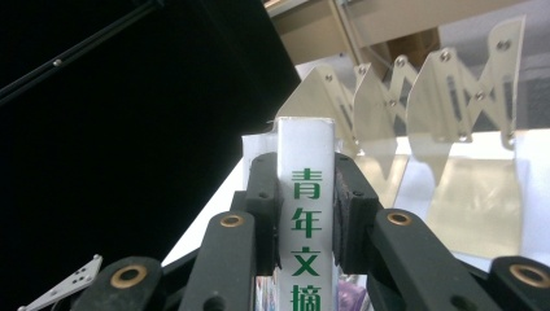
1. Identify whichever of the point at (465, 218) and the point at (179, 226) lies farther from the camera.
the point at (179, 226)
2. Estimate depth: the point at (125, 21).
roughly 1.17 m
3. What's the z-distance of the point at (136, 108) from the camera?
roughly 1.22 m
